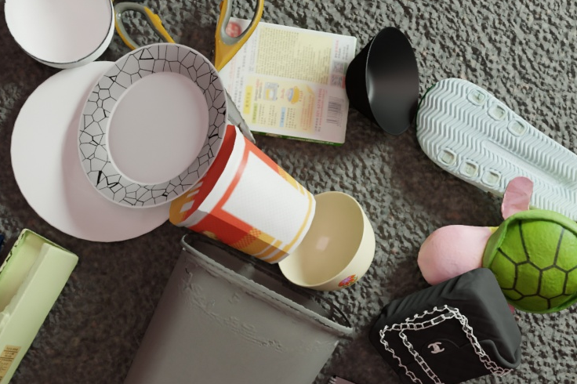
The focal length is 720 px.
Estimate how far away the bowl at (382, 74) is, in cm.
85.4
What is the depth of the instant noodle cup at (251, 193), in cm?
80.1
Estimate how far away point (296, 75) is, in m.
0.848
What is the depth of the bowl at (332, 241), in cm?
83.9
